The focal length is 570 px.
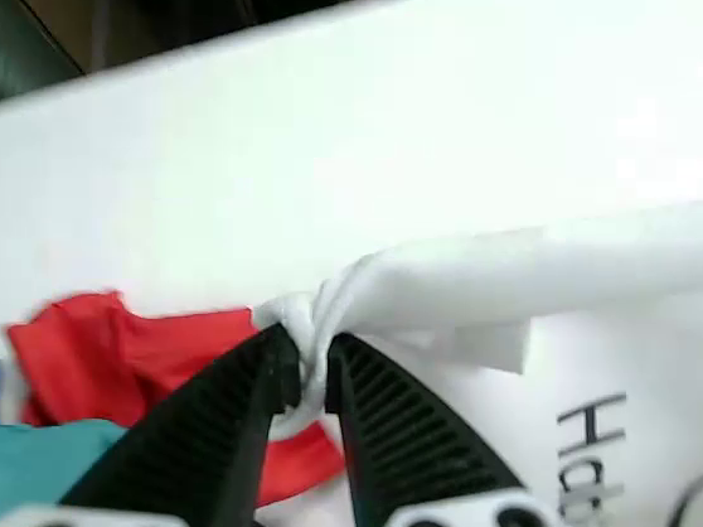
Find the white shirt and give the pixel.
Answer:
(536, 272)

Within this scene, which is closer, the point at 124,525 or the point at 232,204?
the point at 124,525

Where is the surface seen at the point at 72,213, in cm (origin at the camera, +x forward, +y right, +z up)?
(40.7, -20.2, 3.6)

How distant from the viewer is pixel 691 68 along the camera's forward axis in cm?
35.3

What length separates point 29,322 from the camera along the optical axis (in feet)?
1.198

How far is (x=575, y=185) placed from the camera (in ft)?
1.109

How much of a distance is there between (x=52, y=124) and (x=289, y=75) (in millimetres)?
199

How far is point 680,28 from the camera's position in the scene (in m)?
0.368

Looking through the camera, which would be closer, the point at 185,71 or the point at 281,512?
the point at 281,512

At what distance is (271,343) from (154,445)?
0.121ft

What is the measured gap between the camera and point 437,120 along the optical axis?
379mm

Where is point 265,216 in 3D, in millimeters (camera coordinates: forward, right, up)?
(371, -57, 31)

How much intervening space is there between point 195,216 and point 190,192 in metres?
0.021

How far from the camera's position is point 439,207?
35.0 centimetres

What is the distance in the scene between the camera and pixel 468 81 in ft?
1.274

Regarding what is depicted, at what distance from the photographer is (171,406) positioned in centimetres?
10.0

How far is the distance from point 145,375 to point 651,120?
0.334 meters

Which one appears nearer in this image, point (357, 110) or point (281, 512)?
point (281, 512)
